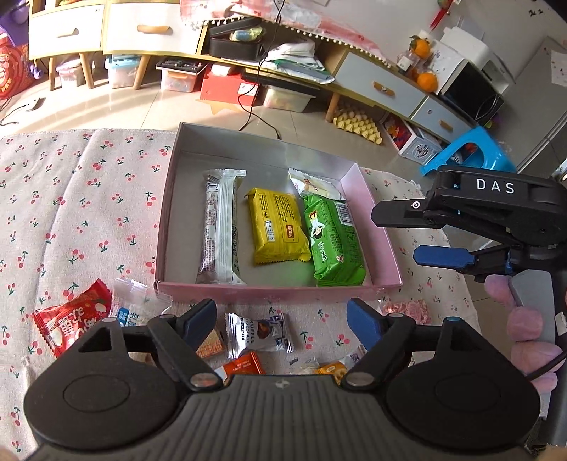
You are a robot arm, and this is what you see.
What depth would a depth sensor at the camera report for the green pack at <333, 245>?
=> Depth: 252 mm.
What depth would a depth sensor at the camera report for point <100, 63>?
=> Depth: 705 mm.
What depth would a depth sensor at the camera report for the orange candy at <245, 367>?
=> Depth: 190 mm.
What depth would a depth sensor at the camera report for the pale pack at <314, 184>?
=> Depth: 312 mm.
What depth would a depth sensor at the camera report for the pink box at <269, 293>?
=> Depth: 210 mm.
What depth would a depth sensor at the camera report for point <451, 148>?
=> Depth: 1087 mm.
I want the one farther from the camera, the yellow pack at <278, 227> or the white bar at <222, 227>.
=> the yellow pack
